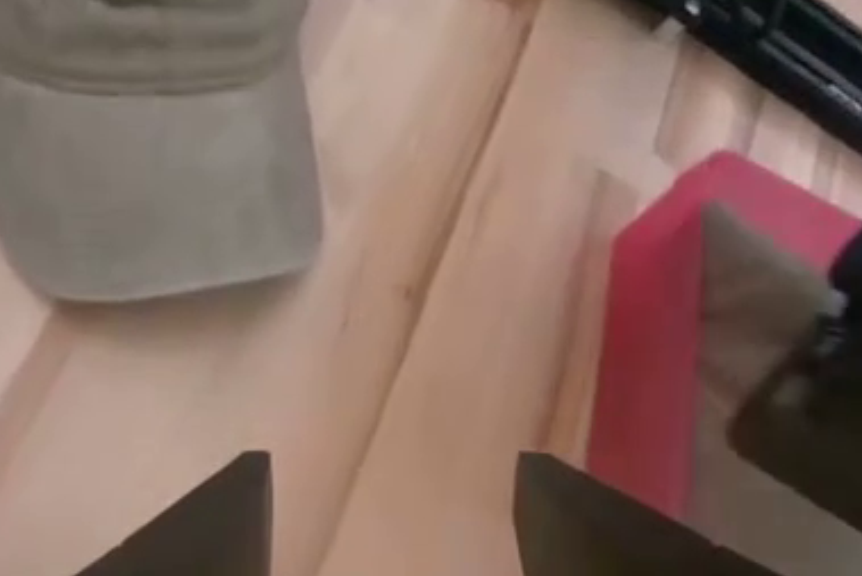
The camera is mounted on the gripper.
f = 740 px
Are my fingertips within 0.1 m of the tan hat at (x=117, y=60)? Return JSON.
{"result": false}
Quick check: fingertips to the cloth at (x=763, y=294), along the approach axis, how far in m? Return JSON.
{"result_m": 0.182}
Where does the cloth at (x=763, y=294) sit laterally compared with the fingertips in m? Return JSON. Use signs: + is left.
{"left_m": -0.156}
